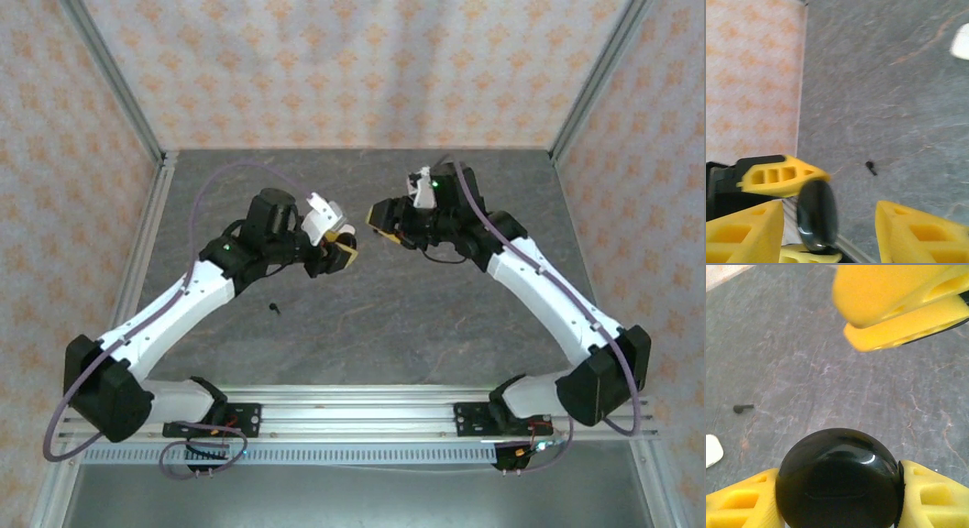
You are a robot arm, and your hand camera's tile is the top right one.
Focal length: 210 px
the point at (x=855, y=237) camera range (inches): 19
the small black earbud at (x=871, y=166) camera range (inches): 17
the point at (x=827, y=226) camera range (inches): 5
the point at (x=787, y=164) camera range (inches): 6
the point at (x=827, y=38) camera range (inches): 23
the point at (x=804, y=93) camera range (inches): 27
